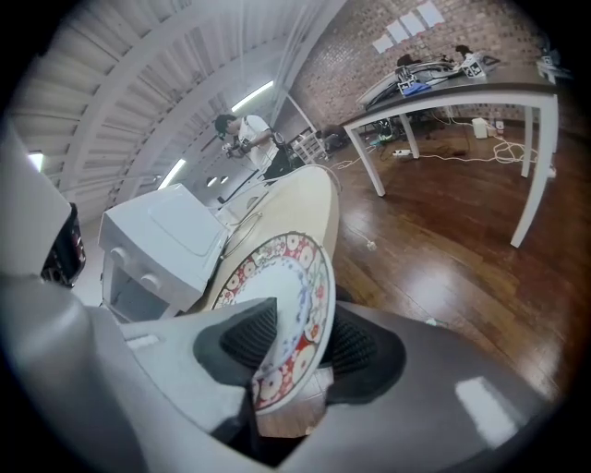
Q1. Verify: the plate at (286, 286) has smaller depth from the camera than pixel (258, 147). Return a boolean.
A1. True

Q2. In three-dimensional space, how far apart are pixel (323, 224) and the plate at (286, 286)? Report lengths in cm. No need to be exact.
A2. Approximately 8 centimeters.

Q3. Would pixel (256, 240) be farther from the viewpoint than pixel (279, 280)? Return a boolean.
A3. True

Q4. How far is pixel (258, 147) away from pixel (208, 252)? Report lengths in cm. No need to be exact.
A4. Just about 137 centimeters.

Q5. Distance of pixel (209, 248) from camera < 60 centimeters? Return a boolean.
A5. True

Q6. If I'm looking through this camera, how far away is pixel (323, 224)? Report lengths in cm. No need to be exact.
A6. Estimated at 16 centimeters.

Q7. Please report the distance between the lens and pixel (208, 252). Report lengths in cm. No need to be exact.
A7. About 29 centimeters from the camera.

